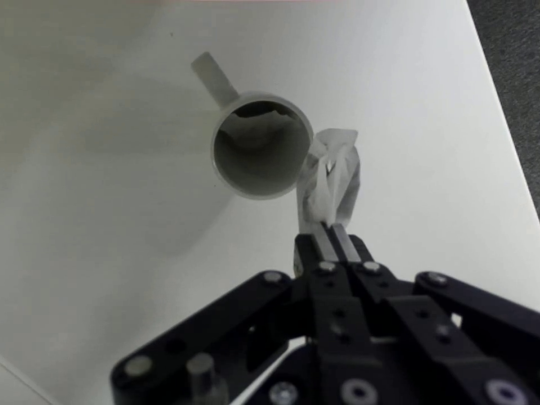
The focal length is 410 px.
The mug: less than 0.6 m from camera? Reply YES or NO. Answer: YES
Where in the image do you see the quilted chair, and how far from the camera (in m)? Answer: not visible
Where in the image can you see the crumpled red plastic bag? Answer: no crumpled red plastic bag visible
